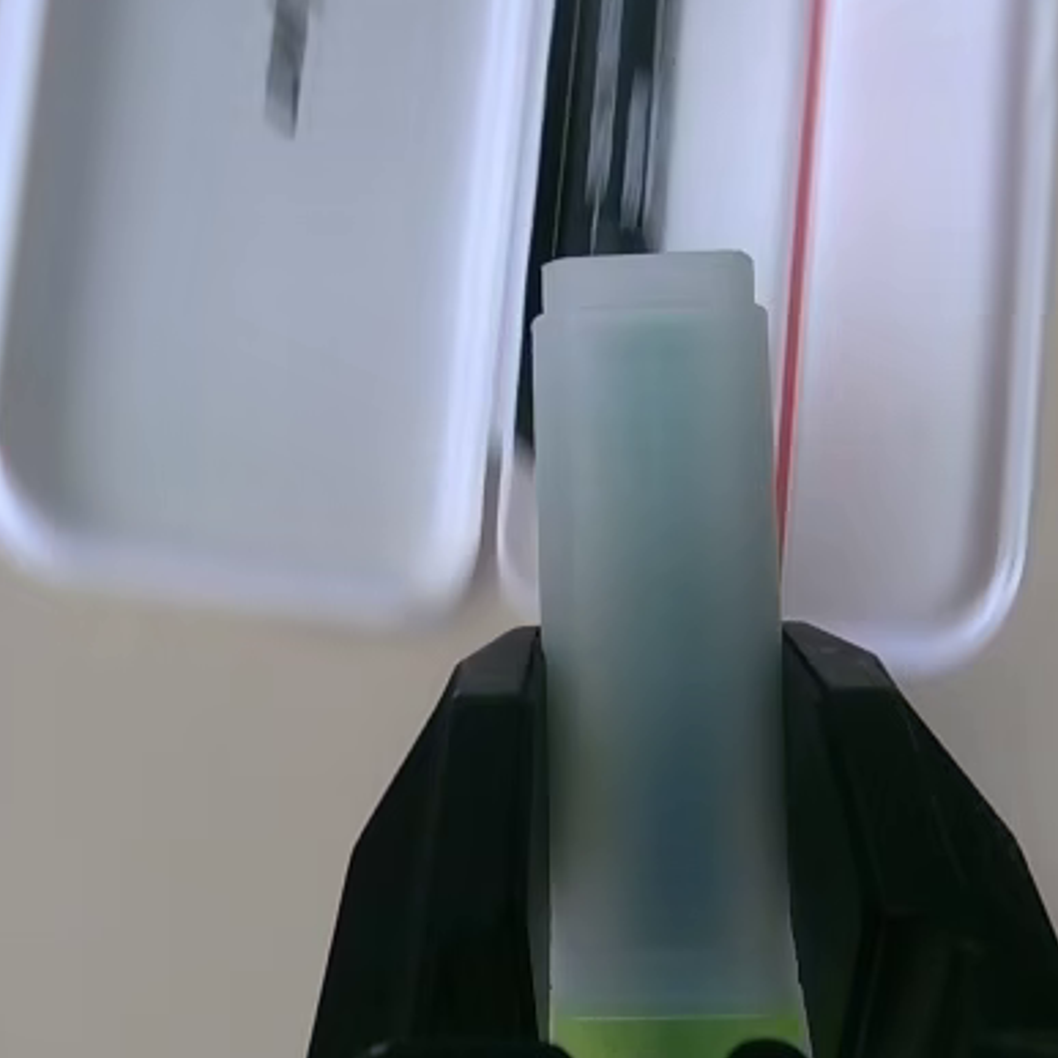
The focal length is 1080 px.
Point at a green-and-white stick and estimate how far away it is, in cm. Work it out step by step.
Location: (660, 542)
Endpoints: (548, 679), (780, 668)
Size in pixels = sqrt((780 - 548)^2 + (679 - 668)^2) = 232 px
True size ≈ 2.3 cm
Distance = focal length * true size / size in pixels = 1080 * 2.3 / 232 = 10.7 cm
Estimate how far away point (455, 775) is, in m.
0.089
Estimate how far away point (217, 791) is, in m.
0.216
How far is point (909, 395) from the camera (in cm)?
17.6
